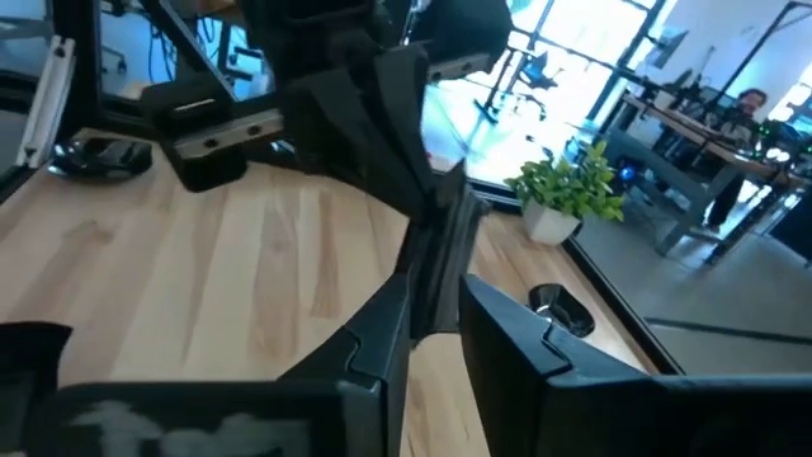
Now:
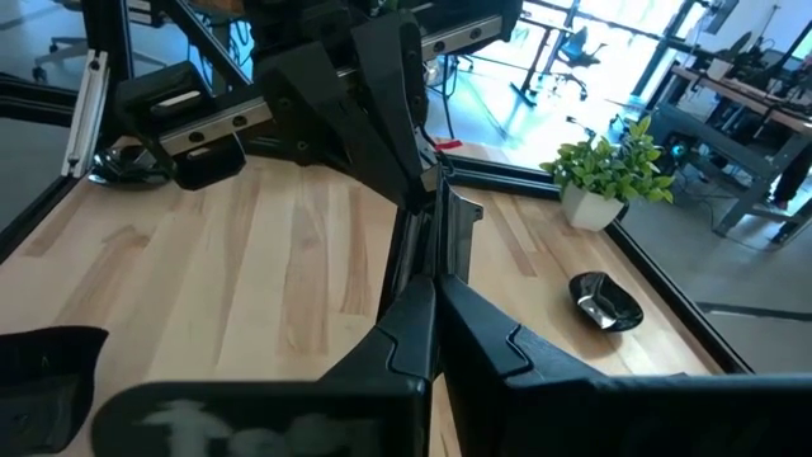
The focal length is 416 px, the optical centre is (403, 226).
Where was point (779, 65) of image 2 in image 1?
[715, 101]
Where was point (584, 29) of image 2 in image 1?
[545, 54]
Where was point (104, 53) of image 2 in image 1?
[71, 41]
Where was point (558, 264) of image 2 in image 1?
[518, 275]
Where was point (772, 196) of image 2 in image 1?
[706, 220]
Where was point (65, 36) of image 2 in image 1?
[7, 15]
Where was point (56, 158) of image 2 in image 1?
[9, 145]
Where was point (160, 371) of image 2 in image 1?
[125, 369]
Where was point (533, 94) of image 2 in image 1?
[495, 112]
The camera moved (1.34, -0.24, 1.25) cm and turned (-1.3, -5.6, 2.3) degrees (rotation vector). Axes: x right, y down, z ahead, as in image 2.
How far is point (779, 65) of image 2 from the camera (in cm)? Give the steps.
Match in image 1: (715, 101)
Lens distortion: small
Corrected for the turn = (715, 101) rotated by (1.3, 5.6, -2.3) degrees = (780, 65)
Parallax in x = 780 - 779 = 1 px, too small to triangulate
Depth by eye: about 299.3 cm
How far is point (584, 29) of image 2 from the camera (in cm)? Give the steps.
Match in image 1: (545, 54)
Lens distortion: small
Corrected for the turn = (545, 54) rotated by (1.3, 5.6, -2.3) degrees = (586, 29)
Parallax in x = 586 - 584 = 2 px, too small to triangulate
Depth by eye: about 406.1 cm
